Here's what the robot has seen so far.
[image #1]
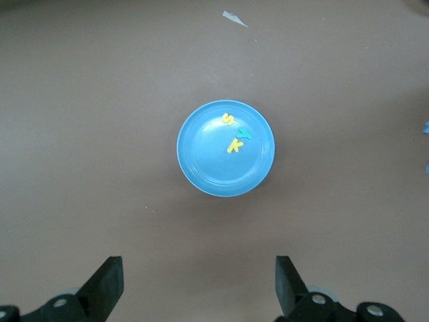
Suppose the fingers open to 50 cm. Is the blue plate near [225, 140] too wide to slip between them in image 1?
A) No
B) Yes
A
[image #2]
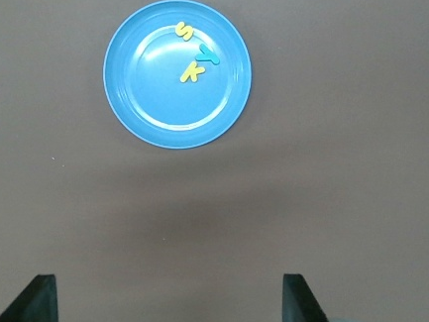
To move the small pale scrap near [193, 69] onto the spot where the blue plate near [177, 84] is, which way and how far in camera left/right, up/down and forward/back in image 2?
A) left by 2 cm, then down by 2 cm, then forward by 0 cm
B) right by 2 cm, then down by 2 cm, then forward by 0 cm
A
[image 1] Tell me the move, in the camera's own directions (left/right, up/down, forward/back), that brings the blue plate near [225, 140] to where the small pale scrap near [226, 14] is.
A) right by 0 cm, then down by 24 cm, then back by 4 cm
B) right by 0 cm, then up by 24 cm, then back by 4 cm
B
